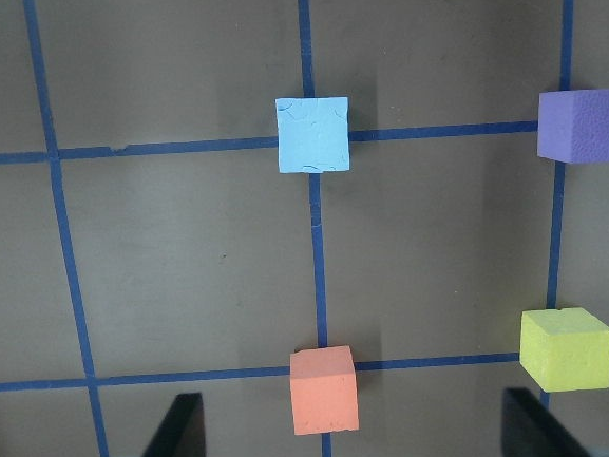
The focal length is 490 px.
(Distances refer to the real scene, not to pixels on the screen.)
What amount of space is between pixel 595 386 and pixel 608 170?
0.671 feet

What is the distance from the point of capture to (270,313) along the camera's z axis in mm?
501

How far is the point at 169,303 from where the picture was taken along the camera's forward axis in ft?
1.634

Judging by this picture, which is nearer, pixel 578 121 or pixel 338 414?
pixel 578 121

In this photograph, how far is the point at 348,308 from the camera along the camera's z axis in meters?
0.499

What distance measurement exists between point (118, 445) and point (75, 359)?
0.358 ft

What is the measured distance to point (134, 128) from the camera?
1.503ft

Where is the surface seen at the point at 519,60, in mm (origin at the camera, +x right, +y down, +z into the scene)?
(196, -153, 443)

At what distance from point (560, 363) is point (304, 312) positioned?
243mm

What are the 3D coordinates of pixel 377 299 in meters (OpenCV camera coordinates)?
(0.074, 0.072, 0.497)

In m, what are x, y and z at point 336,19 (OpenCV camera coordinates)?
(0.028, -0.186, 0.435)

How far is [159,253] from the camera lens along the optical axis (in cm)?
48.6

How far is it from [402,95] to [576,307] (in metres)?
0.280

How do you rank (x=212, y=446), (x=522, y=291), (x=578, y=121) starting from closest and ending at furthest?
(x=578, y=121) < (x=522, y=291) < (x=212, y=446)

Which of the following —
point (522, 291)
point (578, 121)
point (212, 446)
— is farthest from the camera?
point (212, 446)

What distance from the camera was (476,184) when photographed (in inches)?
18.46

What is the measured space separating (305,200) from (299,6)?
17.4 cm

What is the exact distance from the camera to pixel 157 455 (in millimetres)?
113

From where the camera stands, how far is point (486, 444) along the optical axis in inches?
21.06

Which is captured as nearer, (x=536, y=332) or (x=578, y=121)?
(x=578, y=121)

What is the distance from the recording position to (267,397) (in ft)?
1.712

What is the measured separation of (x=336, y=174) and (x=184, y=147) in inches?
5.71

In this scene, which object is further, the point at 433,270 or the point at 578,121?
the point at 433,270
